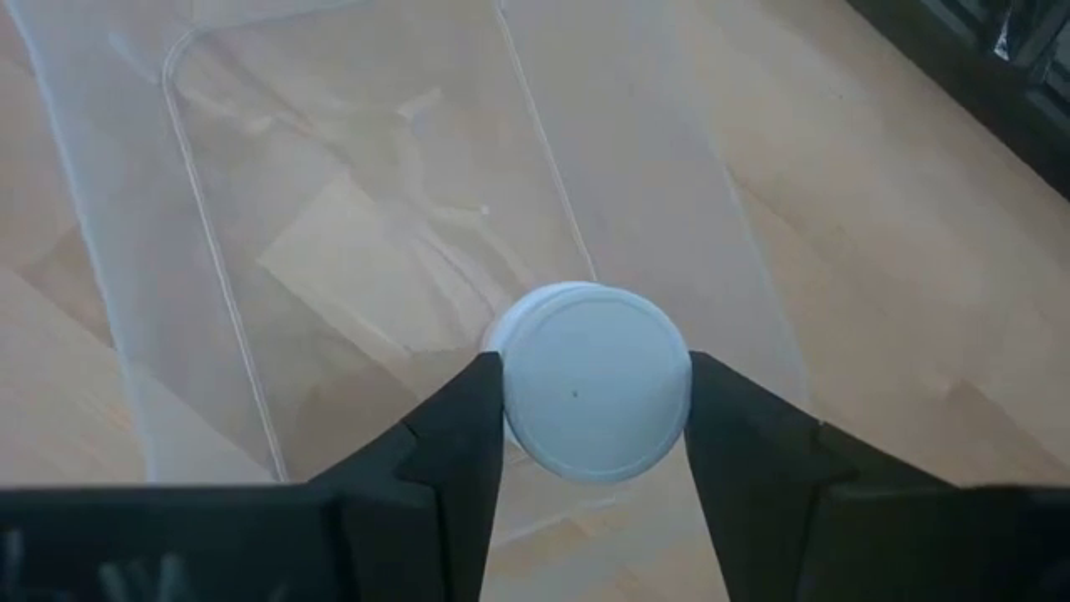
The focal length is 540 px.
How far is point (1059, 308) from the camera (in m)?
0.226
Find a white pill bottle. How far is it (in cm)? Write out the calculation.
Position in the image: (596, 402)
Edges: (567, 282), (623, 478)
Span in pixels = √((623 - 567)² + (478 - 282)²) = 204 px
Physical span ≈ 3.7 cm
Depth = focal length · physical span / span in pixels = 540 · 3.7 / 204 = 9.8 cm
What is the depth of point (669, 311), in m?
0.197
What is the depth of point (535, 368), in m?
0.096
